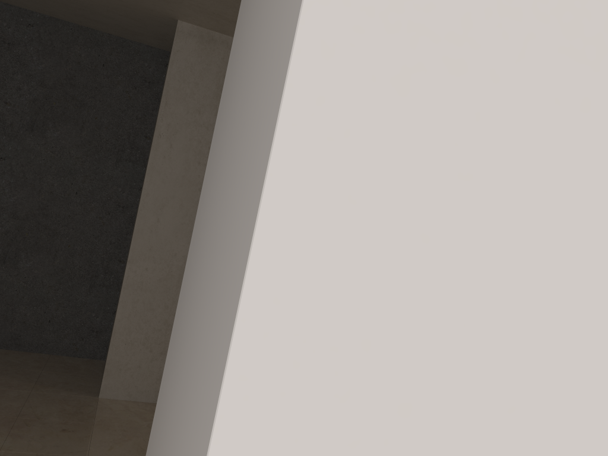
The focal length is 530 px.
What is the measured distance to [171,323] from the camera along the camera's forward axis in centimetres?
351

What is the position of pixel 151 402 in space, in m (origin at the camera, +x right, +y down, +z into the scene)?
(-1.01, 1.16, 3.50)

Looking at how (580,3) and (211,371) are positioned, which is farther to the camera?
(580,3)

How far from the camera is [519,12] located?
2.26 feet

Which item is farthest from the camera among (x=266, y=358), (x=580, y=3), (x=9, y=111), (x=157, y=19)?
(x=9, y=111)

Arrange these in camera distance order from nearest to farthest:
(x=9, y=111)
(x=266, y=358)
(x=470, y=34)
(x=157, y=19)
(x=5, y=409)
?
(x=266, y=358) → (x=470, y=34) → (x=5, y=409) → (x=157, y=19) → (x=9, y=111)

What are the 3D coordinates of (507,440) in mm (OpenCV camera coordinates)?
(280, 294, 726)

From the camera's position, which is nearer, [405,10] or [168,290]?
[405,10]

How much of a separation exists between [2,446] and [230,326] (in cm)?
257

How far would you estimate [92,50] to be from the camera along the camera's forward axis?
13.1ft

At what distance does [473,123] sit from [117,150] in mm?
3831

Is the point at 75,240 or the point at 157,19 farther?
the point at 75,240

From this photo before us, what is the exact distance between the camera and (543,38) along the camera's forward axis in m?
0.70

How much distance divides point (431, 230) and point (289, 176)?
20cm

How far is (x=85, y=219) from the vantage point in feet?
13.3

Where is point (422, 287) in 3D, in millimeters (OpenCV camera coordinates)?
(151, 75, 670)

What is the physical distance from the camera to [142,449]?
2830 mm

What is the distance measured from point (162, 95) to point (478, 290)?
3.09m

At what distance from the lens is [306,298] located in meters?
0.62

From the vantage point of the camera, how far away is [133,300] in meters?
3.43

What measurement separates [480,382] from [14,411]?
3.04 metres

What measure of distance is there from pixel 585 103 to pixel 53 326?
13.6ft

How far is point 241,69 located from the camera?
95cm
